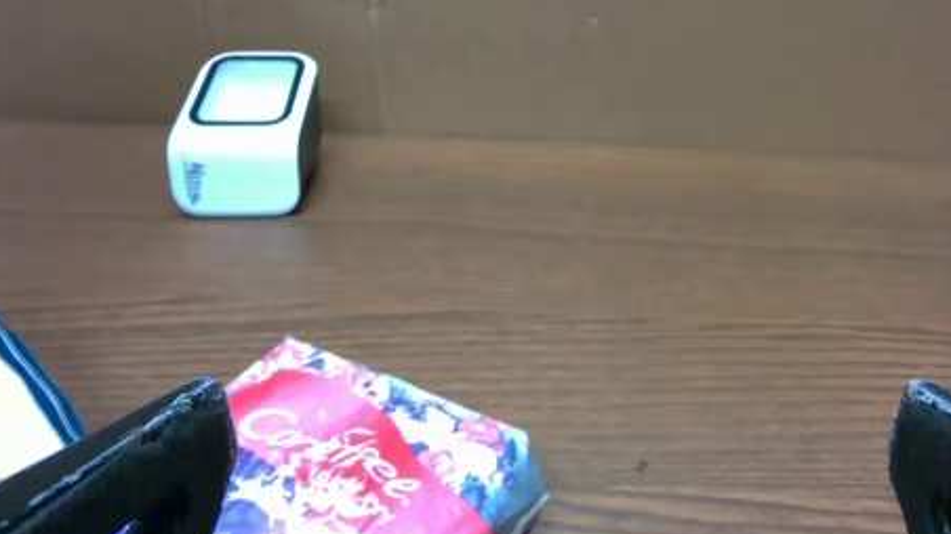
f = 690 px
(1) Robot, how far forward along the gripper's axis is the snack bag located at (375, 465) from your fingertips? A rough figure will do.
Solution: Roughly 9 cm.
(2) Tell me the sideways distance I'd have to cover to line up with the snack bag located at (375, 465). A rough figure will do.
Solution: Looks like 6 cm to the left.
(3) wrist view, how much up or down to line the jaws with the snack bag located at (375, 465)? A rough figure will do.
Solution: Jog 12 cm down.
